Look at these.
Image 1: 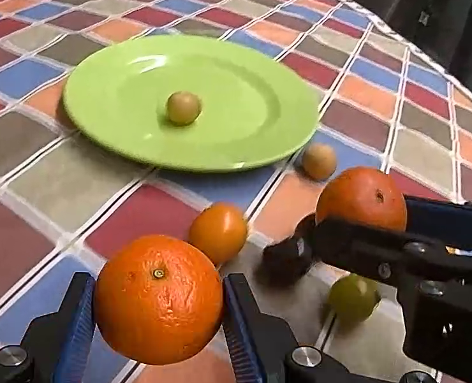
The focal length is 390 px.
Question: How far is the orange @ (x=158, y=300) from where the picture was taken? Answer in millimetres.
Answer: approx. 95 mm

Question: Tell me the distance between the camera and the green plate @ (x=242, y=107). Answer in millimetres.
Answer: approx. 335 mm

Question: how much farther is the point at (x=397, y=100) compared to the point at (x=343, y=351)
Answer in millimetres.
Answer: approx. 228 mm

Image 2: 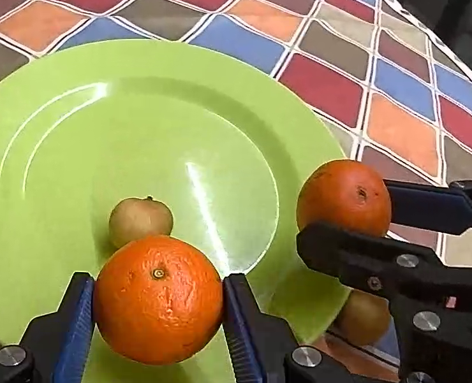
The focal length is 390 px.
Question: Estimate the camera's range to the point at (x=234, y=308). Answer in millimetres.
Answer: approx. 100 mm

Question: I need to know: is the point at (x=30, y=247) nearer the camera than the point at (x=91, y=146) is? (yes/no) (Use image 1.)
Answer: yes

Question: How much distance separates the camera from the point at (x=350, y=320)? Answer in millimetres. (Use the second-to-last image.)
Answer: approx. 198 mm

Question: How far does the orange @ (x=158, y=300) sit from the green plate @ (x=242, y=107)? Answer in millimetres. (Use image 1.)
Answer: approx. 262 mm

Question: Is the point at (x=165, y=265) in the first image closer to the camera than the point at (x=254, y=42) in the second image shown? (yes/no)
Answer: yes

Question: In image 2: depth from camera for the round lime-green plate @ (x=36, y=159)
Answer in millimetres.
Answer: approx. 180 mm

